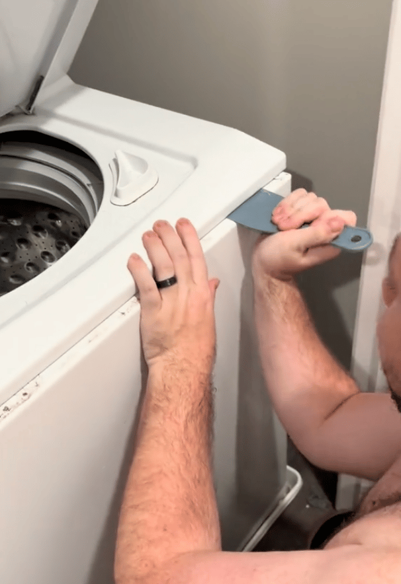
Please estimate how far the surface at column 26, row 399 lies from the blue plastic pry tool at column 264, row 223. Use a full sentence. The 3D distance between the surface at column 26, row 399 and the blue plastic pry tool at column 264, row 223 comes to 42 centimetres.
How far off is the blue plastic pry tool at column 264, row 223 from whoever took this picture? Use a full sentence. The blue plastic pry tool at column 264, row 223 sits 126 centimetres from the camera.
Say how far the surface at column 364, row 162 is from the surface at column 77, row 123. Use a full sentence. The estimated distance from the surface at column 77, row 123 to the surface at column 364, row 162 is 48 centimetres.
